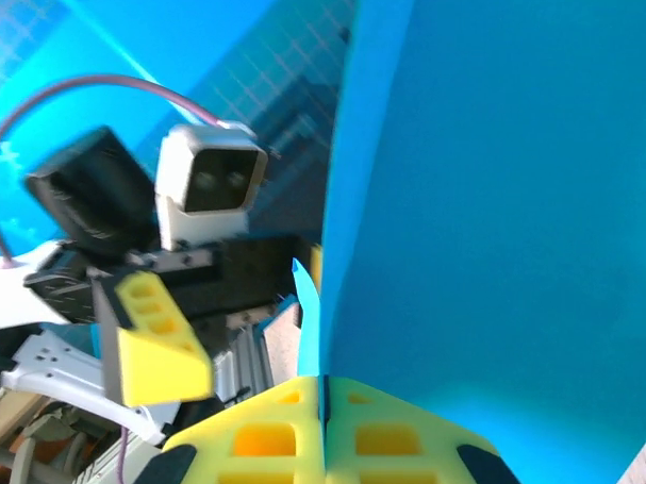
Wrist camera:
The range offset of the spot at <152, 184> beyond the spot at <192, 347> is 11.9 centimetres.
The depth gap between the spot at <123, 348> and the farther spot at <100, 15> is 46.2 centimetres.
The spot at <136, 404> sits 16.6 centimetres from the camera.
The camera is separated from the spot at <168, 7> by 64.4 centimetres.
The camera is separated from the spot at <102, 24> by 62.9 centimetres.
